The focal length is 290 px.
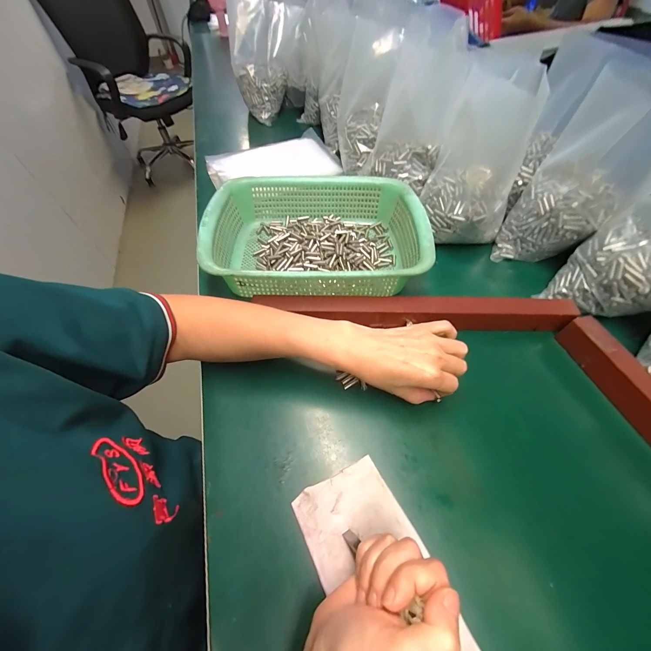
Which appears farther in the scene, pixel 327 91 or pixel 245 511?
pixel 327 91

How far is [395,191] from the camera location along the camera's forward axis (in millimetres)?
461

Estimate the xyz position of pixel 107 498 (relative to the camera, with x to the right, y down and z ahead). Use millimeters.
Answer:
(-120, 95, 161)

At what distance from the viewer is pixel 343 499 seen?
0.900 ft

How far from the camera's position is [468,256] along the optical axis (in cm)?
47.9

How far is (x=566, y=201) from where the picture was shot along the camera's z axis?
1.272 ft

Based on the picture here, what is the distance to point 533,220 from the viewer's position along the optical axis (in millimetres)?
412

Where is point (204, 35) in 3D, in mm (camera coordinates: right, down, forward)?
(-489, -1171, 1184)

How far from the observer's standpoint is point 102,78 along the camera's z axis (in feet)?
4.665

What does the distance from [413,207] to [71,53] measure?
1.872 m

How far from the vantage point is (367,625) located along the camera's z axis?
0.165 m

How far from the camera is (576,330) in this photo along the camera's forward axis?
345 mm

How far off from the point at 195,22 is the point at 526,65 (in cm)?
156.6

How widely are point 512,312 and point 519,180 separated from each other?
250 mm

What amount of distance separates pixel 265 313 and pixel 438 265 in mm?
315

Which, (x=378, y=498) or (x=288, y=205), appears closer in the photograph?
(x=378, y=498)

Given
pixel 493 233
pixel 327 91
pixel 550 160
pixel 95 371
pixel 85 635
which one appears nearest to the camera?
pixel 85 635

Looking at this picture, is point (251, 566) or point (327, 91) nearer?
point (251, 566)

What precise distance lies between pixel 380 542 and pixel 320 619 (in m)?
0.058

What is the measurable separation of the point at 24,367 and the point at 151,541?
4.94 inches

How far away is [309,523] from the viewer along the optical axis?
26.3 centimetres

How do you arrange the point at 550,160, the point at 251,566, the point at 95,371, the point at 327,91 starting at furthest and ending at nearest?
the point at 327,91 → the point at 550,160 → the point at 251,566 → the point at 95,371

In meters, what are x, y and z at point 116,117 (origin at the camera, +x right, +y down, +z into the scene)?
(-1.178, -1.171, 1.653)
